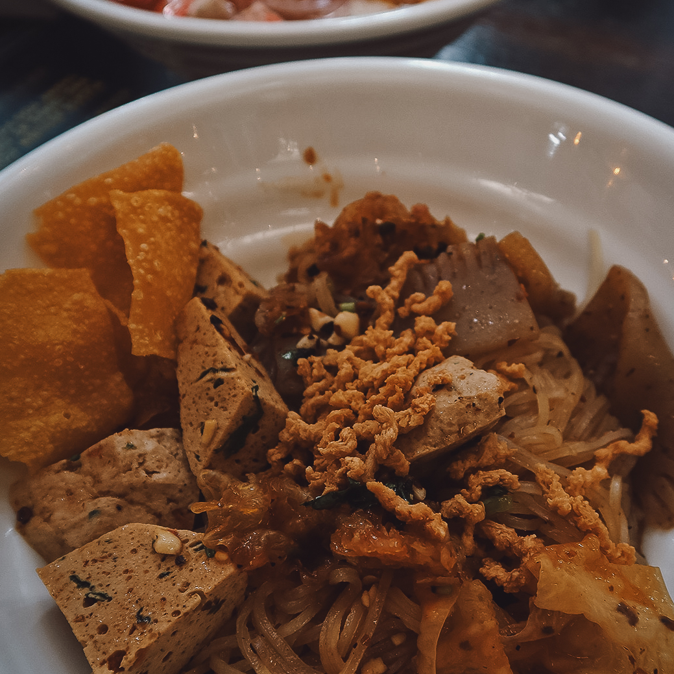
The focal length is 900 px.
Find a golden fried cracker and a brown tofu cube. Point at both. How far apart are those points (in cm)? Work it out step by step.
Golden fried cracker: at (96, 224), depth ≈ 20.9 cm
Brown tofu cube: at (143, 603), depth ≈ 17.1 cm
Gap in the image plane ≈ 8.0 cm
Depth gap = 20.9 - 17.1 = 3.8 cm
Distance = sqrt(gap in the image plane^2 + depth gap^2) = sqrt(8.0^2 + 3.8^2) = 8.9 cm
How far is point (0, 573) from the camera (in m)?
0.178
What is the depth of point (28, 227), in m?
0.208
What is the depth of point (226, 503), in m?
0.183
